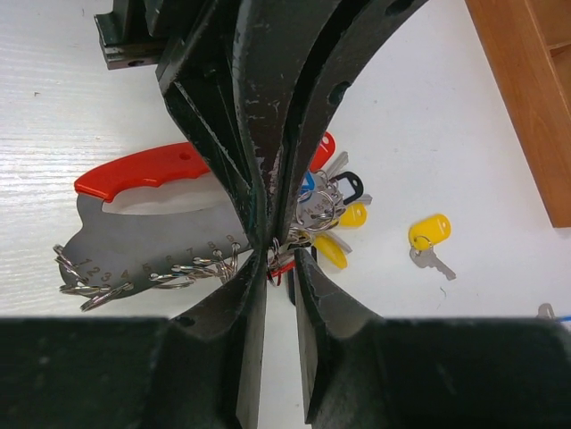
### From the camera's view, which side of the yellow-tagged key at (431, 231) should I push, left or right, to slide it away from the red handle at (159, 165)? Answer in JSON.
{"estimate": "left"}

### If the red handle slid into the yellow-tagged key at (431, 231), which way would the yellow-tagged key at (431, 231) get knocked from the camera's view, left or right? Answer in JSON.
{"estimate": "right"}

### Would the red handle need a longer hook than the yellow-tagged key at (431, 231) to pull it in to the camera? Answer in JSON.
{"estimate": "no"}

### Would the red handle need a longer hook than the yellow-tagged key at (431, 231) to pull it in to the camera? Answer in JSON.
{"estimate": "no"}

